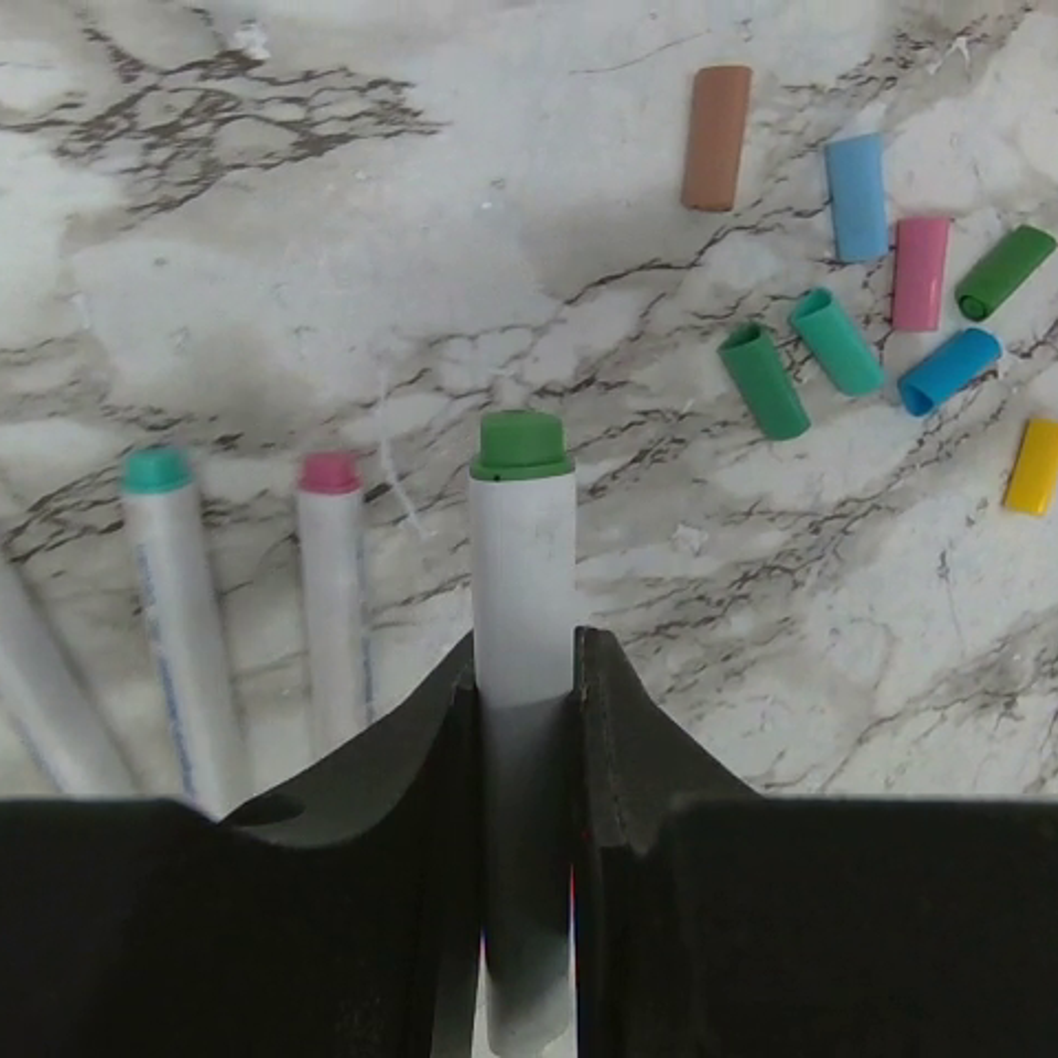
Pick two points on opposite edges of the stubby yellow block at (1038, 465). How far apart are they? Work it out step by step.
Actual size ≈ 3.0 cm
Opposite edges: (1024, 511), (1053, 421)
Size in the image = √((1053 − 1024)² + (511 − 421)²) = 95 px
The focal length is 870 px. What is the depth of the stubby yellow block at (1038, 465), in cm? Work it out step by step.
Distance from the camera = focal length × actual size ÷ size in the image = 870 × 3.0 ÷ 95 = 27.5 cm
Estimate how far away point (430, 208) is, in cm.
18.1
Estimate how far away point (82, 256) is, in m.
0.156
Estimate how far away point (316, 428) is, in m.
0.182
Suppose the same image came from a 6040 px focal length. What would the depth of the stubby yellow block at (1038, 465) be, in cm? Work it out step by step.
Distance from the camera = focal length × actual size ÷ size in the image = 6040 × 3.0 ÷ 95 = 190.7 cm
